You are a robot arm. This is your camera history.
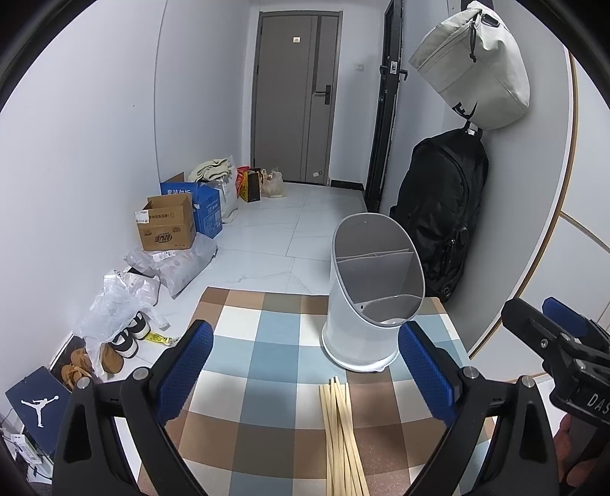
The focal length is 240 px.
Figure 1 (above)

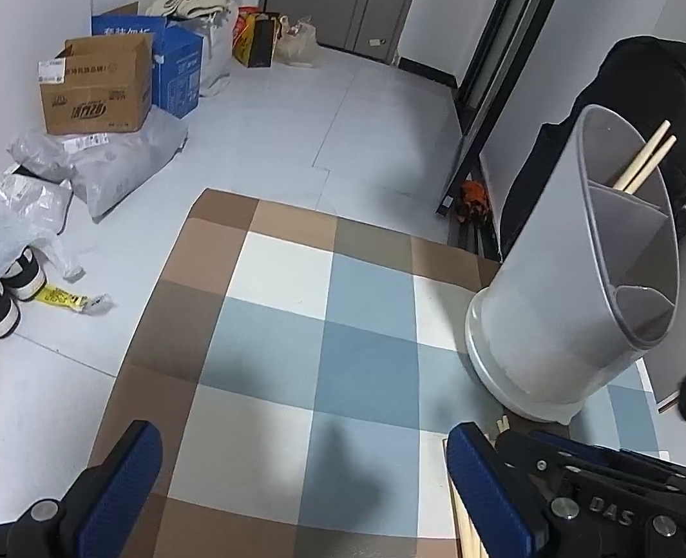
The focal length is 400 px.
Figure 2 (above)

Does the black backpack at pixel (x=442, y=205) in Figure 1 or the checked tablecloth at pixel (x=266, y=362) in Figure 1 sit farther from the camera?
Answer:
black backpack
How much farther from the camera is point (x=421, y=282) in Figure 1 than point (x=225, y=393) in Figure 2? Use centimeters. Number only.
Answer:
6
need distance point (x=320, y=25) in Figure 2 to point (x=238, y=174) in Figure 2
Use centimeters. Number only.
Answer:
164
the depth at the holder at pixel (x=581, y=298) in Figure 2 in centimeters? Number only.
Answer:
17
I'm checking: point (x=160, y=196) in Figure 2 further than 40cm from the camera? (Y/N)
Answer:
Y
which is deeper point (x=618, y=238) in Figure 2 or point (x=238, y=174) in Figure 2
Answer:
point (x=238, y=174) in Figure 2
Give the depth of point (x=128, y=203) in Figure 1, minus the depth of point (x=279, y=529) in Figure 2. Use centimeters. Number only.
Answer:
71
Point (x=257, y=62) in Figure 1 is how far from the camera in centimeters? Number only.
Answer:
175
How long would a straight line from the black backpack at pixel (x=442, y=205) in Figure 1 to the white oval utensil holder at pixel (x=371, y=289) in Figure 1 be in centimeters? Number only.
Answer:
25
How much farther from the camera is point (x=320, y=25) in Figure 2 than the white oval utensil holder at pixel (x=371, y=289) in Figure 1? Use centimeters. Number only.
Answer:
178
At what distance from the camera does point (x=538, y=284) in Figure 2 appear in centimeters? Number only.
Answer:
20
